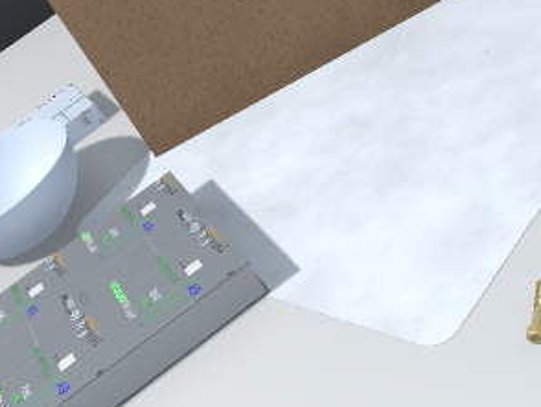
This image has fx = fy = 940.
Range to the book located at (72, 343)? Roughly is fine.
approx. 59 cm
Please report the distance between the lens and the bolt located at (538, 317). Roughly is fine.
approx. 46 cm
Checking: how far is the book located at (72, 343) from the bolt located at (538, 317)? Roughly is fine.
approx. 29 cm
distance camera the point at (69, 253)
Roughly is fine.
approx. 68 cm
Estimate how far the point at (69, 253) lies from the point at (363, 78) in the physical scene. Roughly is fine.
approx. 26 cm
